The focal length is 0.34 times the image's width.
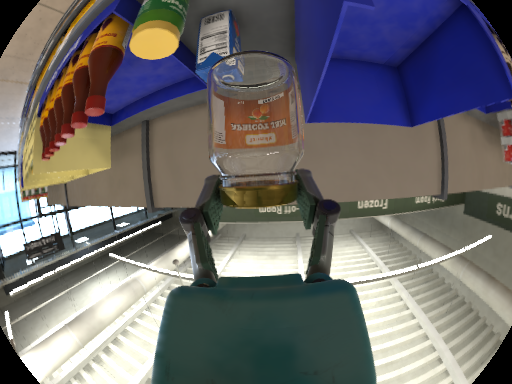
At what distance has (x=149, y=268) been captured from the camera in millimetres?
2517

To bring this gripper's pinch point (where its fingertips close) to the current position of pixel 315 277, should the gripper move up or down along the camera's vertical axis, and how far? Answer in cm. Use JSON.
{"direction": "down", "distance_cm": 3.6}

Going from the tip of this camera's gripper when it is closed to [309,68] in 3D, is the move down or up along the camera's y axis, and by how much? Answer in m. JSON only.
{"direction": "up", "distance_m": 0.167}

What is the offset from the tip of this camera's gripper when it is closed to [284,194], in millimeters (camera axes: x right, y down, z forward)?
(16, 2, -27)

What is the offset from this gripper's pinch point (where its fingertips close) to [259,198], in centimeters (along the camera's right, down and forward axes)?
(0.0, 0.4, -3.1)

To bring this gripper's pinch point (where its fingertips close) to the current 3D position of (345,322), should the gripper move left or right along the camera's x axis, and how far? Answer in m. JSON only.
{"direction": "right", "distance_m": 0.025}

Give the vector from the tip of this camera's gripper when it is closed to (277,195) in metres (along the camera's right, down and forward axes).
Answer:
(0.011, 0.002, -0.030)

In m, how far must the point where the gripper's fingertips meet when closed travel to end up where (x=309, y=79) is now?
0.189

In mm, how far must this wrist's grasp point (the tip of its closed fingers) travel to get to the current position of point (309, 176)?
41

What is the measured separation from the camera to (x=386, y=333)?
2.284 metres

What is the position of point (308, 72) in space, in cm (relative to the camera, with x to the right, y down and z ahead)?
(7.5, -17.0, 20.0)

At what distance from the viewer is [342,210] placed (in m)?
3.354

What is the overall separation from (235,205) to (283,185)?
0.033 m

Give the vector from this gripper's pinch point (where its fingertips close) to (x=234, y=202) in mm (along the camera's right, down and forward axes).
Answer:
(-16, 7, -26)

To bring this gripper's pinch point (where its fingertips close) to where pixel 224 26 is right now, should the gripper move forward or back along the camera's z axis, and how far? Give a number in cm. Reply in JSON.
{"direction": "forward", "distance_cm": 2.9}

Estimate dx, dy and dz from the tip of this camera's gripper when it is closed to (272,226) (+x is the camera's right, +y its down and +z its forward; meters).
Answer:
(0.932, 1.954, 9.566)

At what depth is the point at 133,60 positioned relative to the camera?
223 millimetres

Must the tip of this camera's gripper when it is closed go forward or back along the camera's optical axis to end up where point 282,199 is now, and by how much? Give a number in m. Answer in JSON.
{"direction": "back", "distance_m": 0.028}
